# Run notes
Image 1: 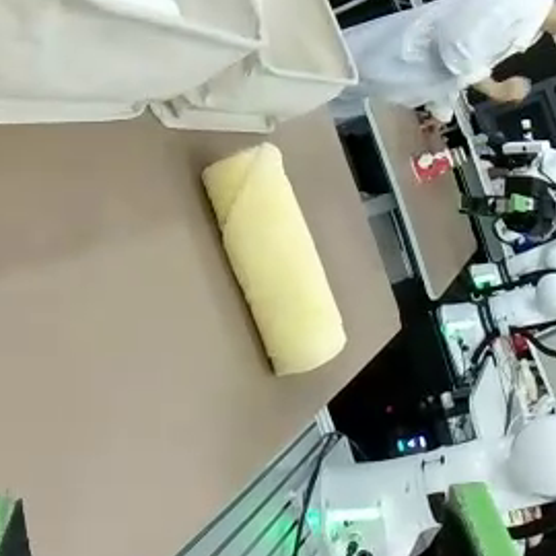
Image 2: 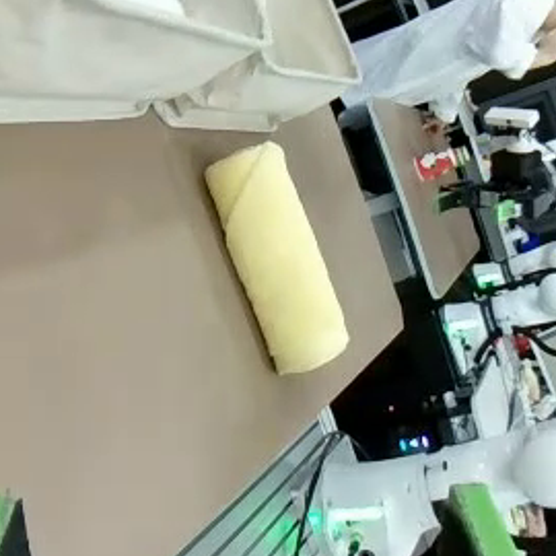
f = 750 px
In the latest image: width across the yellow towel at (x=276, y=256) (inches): 3.1
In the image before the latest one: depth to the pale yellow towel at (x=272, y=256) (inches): 26.3
